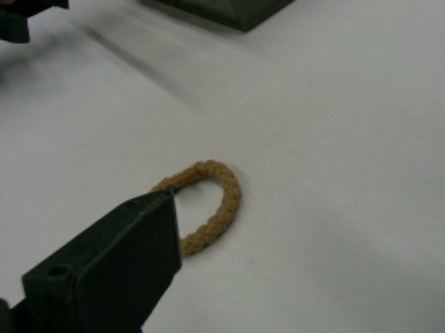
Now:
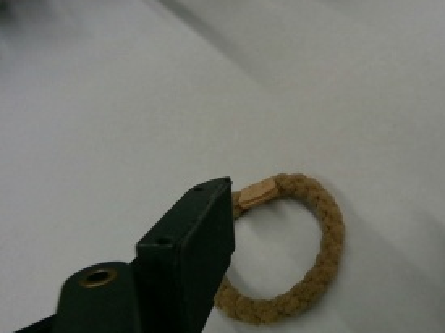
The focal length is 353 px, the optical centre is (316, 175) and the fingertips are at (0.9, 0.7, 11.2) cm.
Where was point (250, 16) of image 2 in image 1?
[190, 64]
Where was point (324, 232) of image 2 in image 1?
[224, 193]
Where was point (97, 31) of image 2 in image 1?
[72, 85]
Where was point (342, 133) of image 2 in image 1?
[246, 133]
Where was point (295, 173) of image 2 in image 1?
[208, 160]
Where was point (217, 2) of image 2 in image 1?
[166, 56]
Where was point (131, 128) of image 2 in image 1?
[96, 150]
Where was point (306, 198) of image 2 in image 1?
[215, 175]
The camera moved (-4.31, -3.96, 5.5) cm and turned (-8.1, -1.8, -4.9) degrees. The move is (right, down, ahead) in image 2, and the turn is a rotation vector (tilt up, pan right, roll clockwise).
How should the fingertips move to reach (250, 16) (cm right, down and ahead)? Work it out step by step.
In image 1: (190, 64)
Lens distortion: small
With the camera's turn undone = (190, 64) rotated by (8.1, 1.8, 4.9) degrees = (208, -3)
Disparity in x = 208 − 250 = -42 px
Pixels from centre = 208 − 316 = -108 px
Depth = (focal length × move right − pixels from centre × move ahead) ÷ disparity = (353 × (-4.31) − (-108) × 5.5) ÷ (-42) = (-1521.43 − (-594)) ÷ (-42) = -927.43 ÷ (-42) = 22.1 cm
Right of the camera = (x − centre x) × depth ÷ focal length = (250 − 316) × 22.1 ÷ 353 = -4.1 cm
Down from the camera = (y − centre y) × depth ÷ focal length = (16 − 175) × 22.1 ÷ 353 = -10.0 cm
From the fingertips = (right, down, depth) − fingertips = (-4.1, -10.0, 22.1) − (0.9, 0.7, 11.2) = (-5.0, -10.7, 10.9) cm
Between the fingers? no
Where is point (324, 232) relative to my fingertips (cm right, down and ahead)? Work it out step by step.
In image 1: (224, 193)
Lens distortion: small
With the camera's turn undone = (224, 193) rotated by (8.1, 1.8, 4.9) degrees = (236, 136)
Disparity in y = 136 − 232 = -96 px
Pixels from centre = 136 − 175 = -39 px
Depth = (focal length × move down − pixels from centre × move ahead) ÷ disparity = (353 × (-3.96) − (-39) × 5.5) ÷ (-96) = (-1397.88 − (-214.5)) ÷ (-96) = -1183.38 ÷ (-96) = 12.3 cm
Right of the camera = (x − centre x) × depth ÷ focal length = (324 − 316) × 12.3 ÷ 353 = 0.3 cm
Down from the camera = (y − centre y) × depth ÷ focal length = (232 − 175) × 12.3 ÷ 353 = 2.0 cm
From the fingertips = (right, down, depth) − fingertips = (0.3, 2.0, 12.3) − (0.9, 0.7, 11.2) = (-0.6, 1.3, 1.1) cm
Between the fingers? maybe
